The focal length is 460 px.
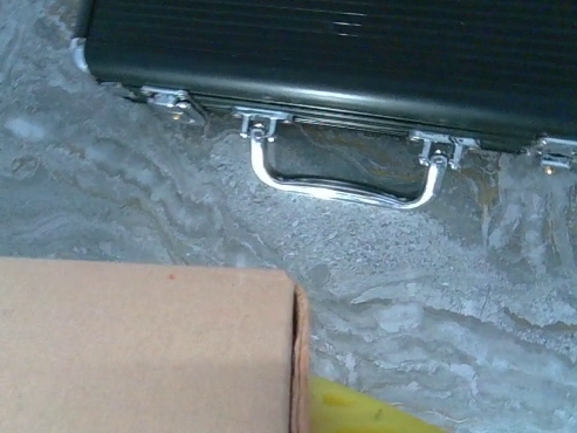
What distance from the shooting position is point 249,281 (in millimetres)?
68

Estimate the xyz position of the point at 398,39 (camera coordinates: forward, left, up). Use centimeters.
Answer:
(20.3, -4.8, 7.7)

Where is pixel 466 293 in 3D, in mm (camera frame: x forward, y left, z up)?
(247, -96, -42)

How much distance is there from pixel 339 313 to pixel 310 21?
15.3 cm

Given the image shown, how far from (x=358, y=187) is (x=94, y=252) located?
0.565 ft

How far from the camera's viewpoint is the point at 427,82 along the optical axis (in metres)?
0.20

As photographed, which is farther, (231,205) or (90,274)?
(231,205)

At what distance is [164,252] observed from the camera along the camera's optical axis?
282 mm

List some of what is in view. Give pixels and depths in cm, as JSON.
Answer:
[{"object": "hard case", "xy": [372, 21], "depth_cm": 20.6}, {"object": "silvery handle", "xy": [343, 185], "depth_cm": 25.5}]

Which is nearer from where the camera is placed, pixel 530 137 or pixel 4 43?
pixel 530 137

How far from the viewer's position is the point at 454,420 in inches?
9.52

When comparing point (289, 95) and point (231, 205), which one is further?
point (231, 205)

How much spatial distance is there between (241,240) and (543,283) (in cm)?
16.7

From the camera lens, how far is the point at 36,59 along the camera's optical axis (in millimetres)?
313

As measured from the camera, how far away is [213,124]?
28.4 centimetres

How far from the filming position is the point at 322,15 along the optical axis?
210 millimetres

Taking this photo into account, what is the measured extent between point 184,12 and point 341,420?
20.9 centimetres

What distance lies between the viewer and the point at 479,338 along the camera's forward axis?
0.24 meters
